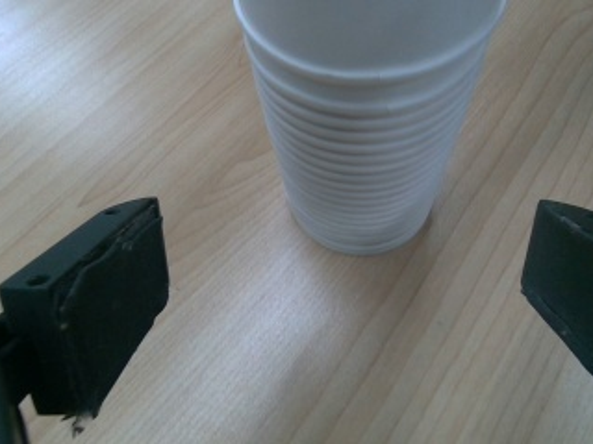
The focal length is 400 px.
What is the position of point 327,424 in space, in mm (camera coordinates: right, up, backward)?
(12, -80, -158)

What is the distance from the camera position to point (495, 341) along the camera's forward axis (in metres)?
0.163

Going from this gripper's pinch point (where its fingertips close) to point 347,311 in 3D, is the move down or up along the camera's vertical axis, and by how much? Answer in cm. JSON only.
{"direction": "down", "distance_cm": 3.8}

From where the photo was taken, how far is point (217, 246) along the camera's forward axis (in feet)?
0.653

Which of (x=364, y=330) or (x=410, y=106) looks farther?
(x=364, y=330)

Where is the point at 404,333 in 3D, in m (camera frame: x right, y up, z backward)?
(0.047, -0.048, -0.169)

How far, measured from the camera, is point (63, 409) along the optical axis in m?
0.068

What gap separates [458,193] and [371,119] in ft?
0.352

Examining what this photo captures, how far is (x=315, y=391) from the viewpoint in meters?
0.164

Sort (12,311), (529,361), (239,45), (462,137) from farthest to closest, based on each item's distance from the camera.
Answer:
(239,45) > (462,137) > (529,361) > (12,311)

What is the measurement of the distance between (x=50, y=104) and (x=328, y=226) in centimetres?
20.1

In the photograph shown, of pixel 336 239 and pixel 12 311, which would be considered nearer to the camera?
pixel 12 311

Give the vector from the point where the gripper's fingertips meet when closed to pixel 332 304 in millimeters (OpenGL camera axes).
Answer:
(0, -35, -68)

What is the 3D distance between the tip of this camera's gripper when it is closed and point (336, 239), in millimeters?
70

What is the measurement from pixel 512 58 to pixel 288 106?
0.186 metres

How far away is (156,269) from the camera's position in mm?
90

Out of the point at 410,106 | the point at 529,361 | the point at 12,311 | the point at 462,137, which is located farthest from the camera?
the point at 462,137

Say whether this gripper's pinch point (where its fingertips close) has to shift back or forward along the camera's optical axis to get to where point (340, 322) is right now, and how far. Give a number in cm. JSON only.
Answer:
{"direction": "forward", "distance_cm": 6.4}

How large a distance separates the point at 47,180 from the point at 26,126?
0.047 metres

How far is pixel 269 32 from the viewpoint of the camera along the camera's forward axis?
10.1 centimetres

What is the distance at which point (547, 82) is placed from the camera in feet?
0.722

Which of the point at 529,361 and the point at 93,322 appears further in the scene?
the point at 529,361

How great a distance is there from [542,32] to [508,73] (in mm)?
43

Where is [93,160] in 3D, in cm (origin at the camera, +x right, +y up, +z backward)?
(-11.4, 3.5, -23.3)

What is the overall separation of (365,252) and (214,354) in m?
0.081

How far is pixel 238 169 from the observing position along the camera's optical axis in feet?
0.717

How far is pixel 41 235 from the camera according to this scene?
0.704 feet
